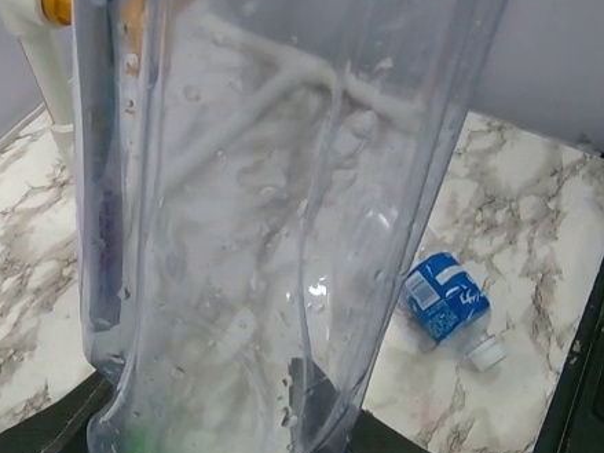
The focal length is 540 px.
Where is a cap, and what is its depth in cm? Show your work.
Pixel: (489, 351)
Edges: (474, 364), (501, 344)
Size in pixels = √((501 - 474)² + (364 - 344)²) = 34 px
Actual size ≈ 3.1 cm
Depth = focal length × actual size / size in pixels = 540 × 3.1 / 34 = 49.2 cm
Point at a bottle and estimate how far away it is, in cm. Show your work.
Pixel: (449, 306)
Edges: (425, 329), (477, 286)
Size in pixels = √((477 - 425)² + (329 - 286)²) = 67 px
Actual size ≈ 6.2 cm
Depth = focal length × actual size / size in pixels = 540 × 6.2 / 67 = 50.0 cm
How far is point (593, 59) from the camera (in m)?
0.64
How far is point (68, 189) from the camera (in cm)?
66.3
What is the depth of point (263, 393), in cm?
9.2
